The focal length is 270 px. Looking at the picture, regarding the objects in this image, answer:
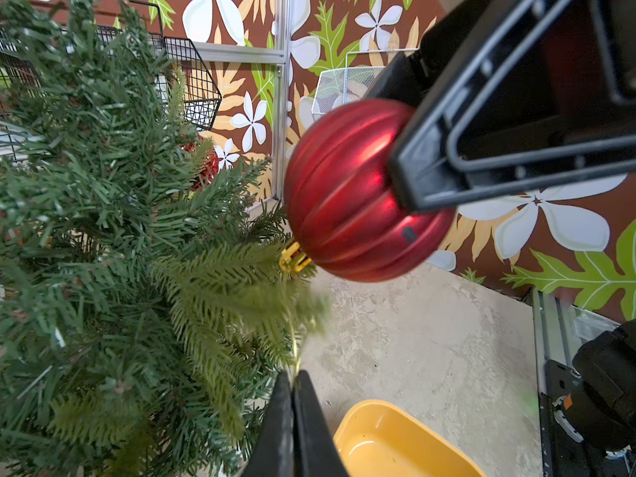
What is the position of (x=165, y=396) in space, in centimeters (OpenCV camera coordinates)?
(-9.8, 9.5, 16.4)

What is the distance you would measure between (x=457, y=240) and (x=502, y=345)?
0.840ft

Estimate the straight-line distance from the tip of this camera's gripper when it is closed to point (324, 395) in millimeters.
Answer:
337

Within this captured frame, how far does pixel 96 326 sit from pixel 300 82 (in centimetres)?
78.0

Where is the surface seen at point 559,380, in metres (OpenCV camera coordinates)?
(0.377, 0.209, 0.465)

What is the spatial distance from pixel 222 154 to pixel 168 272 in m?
0.599

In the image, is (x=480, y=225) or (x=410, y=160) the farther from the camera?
(x=480, y=225)

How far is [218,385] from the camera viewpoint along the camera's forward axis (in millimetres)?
128

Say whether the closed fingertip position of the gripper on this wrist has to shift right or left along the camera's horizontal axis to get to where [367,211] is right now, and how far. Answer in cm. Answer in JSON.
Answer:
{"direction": "right", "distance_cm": 2.2}

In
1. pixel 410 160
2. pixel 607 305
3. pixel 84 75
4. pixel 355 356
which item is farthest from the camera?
pixel 607 305

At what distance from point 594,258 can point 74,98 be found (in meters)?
0.804

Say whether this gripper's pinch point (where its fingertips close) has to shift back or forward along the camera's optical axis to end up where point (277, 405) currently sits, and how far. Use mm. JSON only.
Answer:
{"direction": "back", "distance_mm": 20}

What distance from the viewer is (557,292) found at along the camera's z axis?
636 millimetres

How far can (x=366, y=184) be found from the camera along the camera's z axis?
70 mm

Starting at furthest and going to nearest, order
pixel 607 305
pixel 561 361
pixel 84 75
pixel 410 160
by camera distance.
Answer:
pixel 607 305 → pixel 561 361 → pixel 84 75 → pixel 410 160

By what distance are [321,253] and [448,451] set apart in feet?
1.098

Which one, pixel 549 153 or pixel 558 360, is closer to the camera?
pixel 549 153

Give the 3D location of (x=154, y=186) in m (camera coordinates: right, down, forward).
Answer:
(-0.097, -0.029, 0.148)

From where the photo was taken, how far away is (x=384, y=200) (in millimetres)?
71

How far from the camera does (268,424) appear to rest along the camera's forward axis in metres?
0.069

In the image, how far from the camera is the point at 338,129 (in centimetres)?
7.5

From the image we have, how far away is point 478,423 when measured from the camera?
39.6 cm

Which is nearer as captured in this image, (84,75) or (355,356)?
(84,75)

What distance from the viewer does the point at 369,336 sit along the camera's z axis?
1.590 ft

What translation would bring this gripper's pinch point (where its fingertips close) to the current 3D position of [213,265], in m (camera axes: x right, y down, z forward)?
(-0.049, -0.036, 0.049)

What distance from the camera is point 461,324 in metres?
0.542

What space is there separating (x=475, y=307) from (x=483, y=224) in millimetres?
186
